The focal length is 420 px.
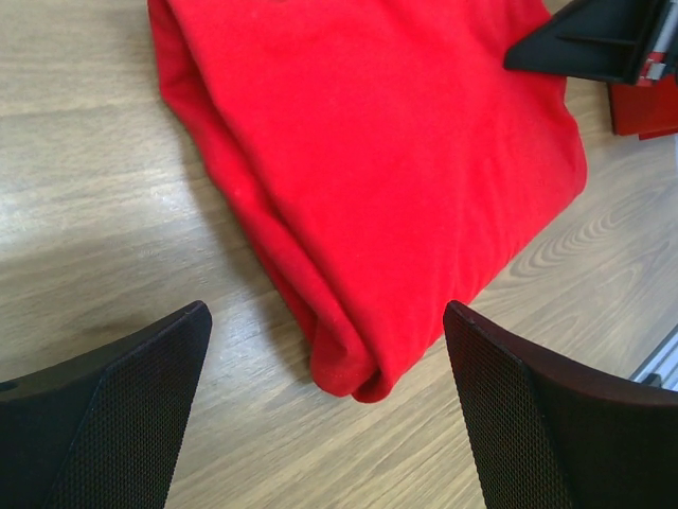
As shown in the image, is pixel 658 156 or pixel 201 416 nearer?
pixel 201 416

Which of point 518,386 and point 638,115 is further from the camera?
point 638,115

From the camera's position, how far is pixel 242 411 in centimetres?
19.7

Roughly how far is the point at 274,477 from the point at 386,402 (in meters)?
0.079

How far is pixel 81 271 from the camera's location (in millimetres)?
158

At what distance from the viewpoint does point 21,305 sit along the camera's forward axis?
14.7cm

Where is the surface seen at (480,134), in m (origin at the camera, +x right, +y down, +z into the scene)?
(0.091, -0.082, 0.270)

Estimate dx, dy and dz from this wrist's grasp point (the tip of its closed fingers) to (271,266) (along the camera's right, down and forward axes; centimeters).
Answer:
(-2.7, -1.5, 5.1)

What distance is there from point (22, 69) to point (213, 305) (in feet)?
0.372

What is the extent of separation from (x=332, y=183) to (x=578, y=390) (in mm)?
143

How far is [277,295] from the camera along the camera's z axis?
20.9 centimetres

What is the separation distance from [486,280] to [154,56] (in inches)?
8.57

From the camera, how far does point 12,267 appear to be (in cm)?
14.6

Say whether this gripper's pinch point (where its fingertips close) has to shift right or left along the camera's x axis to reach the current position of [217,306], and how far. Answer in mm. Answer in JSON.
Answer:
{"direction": "left", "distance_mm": 51}

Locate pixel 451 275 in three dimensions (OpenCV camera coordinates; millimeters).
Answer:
(62, 9, 234)

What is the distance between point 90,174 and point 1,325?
0.062 metres

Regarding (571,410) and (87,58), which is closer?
(571,410)

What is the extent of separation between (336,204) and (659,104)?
1.339 ft

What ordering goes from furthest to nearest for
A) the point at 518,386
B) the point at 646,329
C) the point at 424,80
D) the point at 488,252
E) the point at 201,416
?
1. the point at 646,329
2. the point at 488,252
3. the point at 424,80
4. the point at 201,416
5. the point at 518,386

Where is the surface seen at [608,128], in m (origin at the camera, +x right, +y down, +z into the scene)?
(0.292, -0.143, 0.449)

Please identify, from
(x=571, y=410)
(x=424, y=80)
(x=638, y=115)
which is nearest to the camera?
(x=571, y=410)

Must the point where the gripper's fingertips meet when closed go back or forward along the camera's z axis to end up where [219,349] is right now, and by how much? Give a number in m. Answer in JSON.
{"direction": "forward", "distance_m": 0.042}

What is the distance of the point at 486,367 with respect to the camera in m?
0.108

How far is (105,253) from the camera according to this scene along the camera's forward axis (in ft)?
0.535

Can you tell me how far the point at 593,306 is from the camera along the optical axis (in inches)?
16.82

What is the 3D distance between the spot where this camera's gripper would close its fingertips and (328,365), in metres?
0.058

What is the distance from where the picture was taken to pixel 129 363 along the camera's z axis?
95 mm
